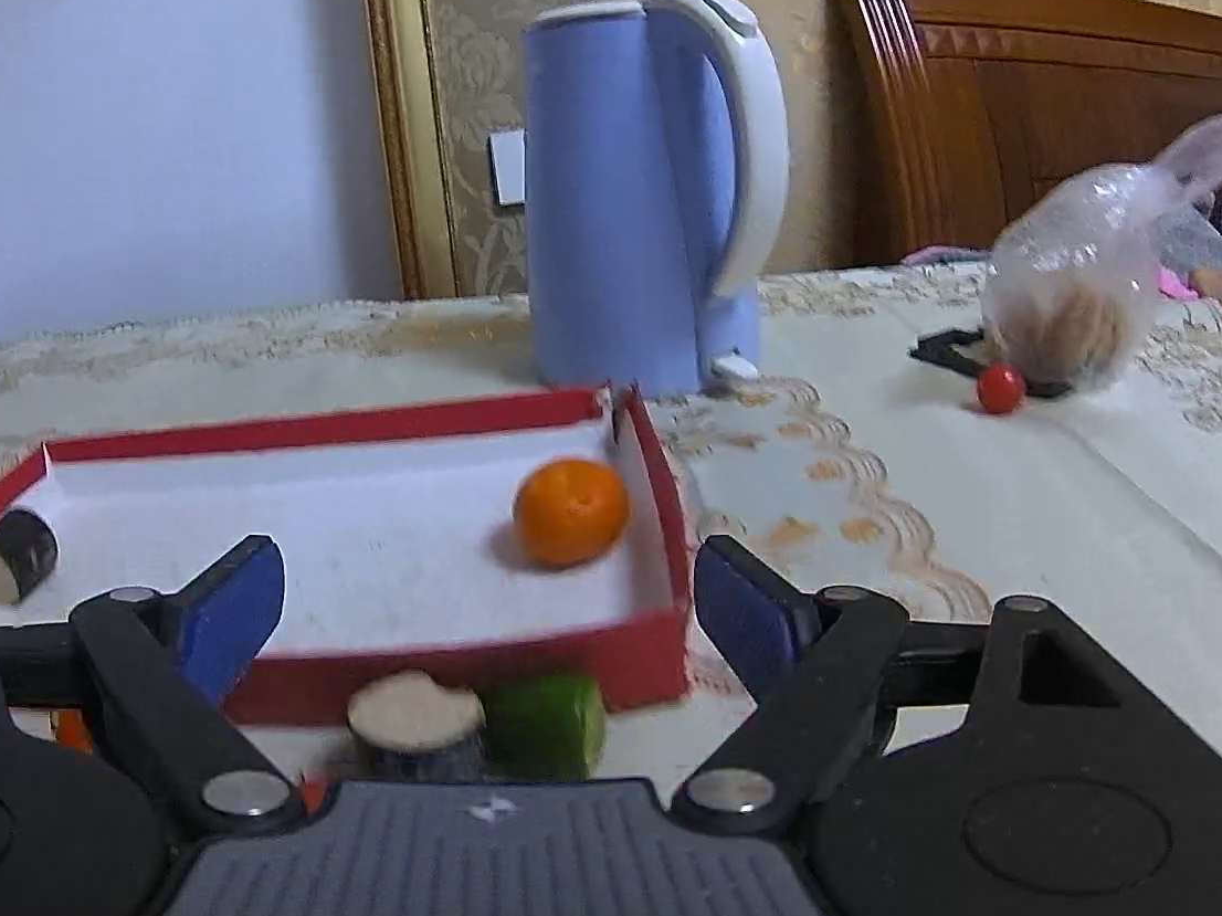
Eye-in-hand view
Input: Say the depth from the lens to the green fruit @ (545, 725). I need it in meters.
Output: 0.200 meters
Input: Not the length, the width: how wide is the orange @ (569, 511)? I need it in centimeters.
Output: 4.5 centimeters
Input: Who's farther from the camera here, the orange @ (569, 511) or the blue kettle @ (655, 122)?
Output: the blue kettle
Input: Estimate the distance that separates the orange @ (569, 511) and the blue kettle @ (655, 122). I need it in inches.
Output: 9.6 inches
